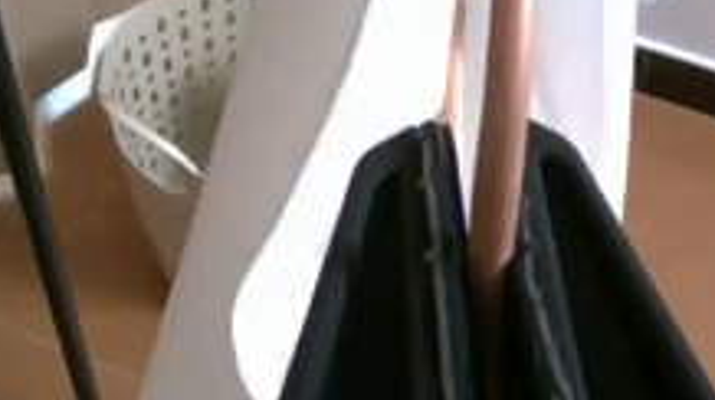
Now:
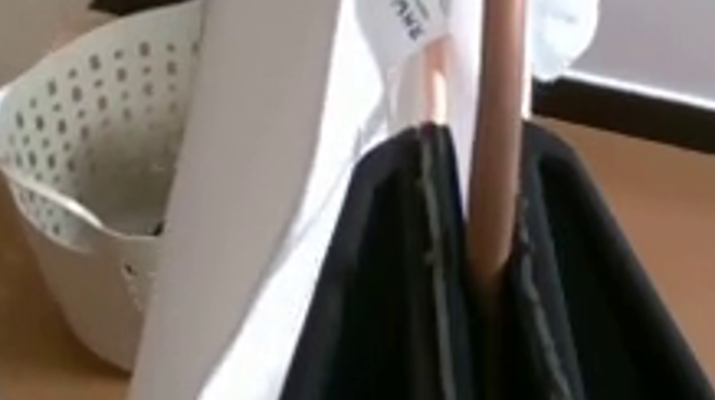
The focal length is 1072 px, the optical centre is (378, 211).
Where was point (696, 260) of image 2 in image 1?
out of view
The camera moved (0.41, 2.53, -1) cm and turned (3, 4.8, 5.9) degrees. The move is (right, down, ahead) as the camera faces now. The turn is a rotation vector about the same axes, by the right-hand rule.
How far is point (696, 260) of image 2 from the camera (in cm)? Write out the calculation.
In image 1: out of view, so can't triangulate
Depth by eye ≈ 156.5 cm
